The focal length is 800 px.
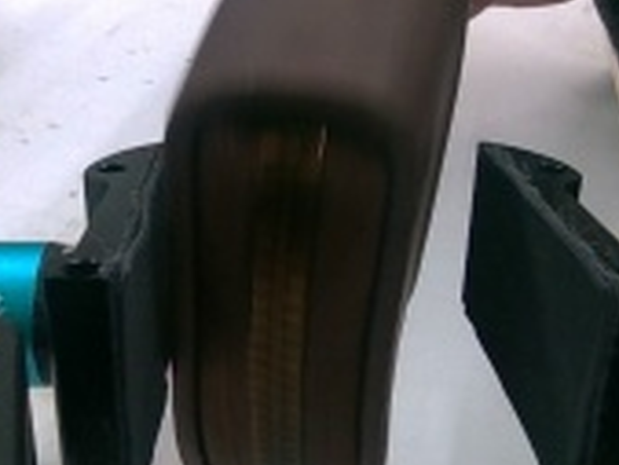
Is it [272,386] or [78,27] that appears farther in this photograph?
[78,27]

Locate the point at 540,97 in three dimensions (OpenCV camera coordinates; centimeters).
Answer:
(10.6, -6.3, 37.4)

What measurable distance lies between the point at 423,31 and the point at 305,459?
54 millimetres

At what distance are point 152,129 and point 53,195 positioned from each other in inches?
2.16

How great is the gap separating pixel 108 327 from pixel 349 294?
2.8 cm

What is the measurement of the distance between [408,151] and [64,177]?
213 millimetres

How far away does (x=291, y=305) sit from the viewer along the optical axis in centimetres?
9.2

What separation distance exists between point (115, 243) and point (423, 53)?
0.042 metres

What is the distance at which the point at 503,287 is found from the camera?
109 mm

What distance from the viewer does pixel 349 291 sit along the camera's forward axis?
9.1cm

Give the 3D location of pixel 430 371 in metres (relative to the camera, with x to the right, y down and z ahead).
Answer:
(0.034, 0.039, 0.230)

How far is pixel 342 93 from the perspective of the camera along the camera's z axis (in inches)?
3.34

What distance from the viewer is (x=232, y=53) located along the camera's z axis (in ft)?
0.294

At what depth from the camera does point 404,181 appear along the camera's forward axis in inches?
3.43

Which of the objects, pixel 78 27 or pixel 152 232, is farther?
pixel 78 27

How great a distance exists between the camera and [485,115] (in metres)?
0.353

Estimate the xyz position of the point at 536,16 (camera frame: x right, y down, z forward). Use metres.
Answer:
(0.126, -0.121, 0.450)

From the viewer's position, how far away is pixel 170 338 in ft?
0.319

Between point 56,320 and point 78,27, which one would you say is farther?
point 78,27

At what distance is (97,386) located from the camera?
80 millimetres

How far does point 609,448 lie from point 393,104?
0.139 feet
